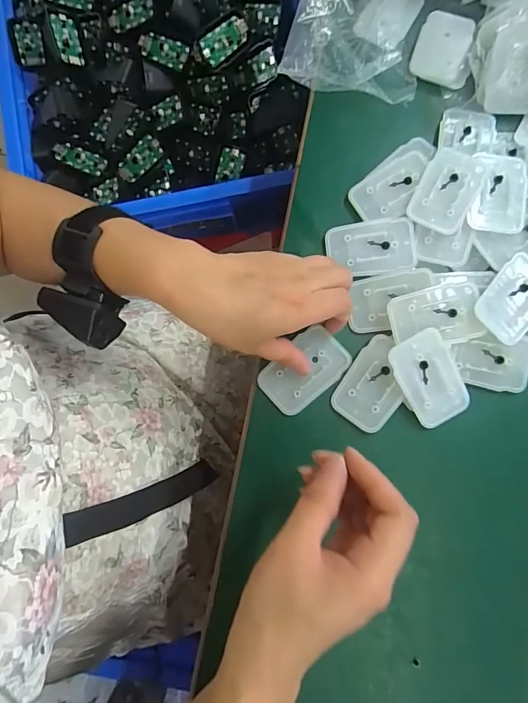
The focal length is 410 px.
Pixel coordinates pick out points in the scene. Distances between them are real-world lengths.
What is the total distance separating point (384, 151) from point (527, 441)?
0.259 metres

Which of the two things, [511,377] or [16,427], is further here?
[511,377]

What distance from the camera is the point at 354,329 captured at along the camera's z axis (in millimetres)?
332

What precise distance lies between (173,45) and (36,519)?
21.31 inches

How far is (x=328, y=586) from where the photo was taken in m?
0.204

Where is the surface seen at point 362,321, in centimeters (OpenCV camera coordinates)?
(7.8, -2.4, 33.1)

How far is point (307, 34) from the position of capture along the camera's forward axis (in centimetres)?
34.1

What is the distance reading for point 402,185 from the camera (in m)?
0.335

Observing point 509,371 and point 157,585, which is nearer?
point 509,371

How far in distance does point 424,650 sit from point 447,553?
66mm

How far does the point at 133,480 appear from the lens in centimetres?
32.8

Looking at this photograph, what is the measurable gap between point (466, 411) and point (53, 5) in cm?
64.0

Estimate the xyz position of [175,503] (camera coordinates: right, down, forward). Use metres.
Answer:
(-0.077, 0.132, 0.361)

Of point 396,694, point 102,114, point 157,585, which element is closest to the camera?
point 396,694

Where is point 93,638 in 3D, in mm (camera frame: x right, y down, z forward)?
(-127, 213, 309)

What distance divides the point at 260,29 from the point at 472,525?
1.917 feet

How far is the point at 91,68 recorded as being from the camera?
0.516 m

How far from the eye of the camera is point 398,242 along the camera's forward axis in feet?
1.084

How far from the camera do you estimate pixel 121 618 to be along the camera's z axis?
327 mm

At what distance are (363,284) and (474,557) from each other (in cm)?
21.3

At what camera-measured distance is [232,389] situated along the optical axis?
46.7 centimetres

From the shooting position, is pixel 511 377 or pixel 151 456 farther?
pixel 151 456

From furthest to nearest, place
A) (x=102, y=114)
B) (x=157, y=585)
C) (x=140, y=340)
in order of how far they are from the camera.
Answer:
(x=102, y=114) → (x=140, y=340) → (x=157, y=585)
